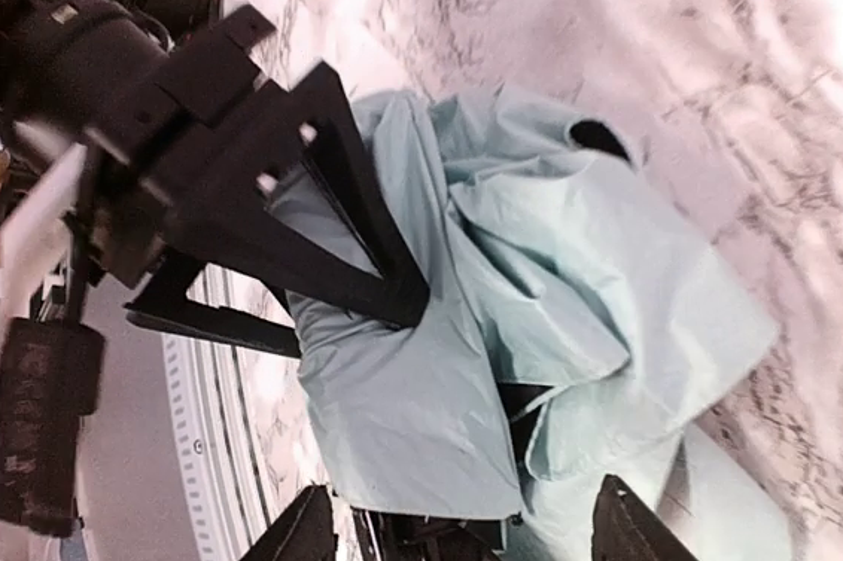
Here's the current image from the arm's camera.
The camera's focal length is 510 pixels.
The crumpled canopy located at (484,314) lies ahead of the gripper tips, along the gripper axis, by 5.9cm.
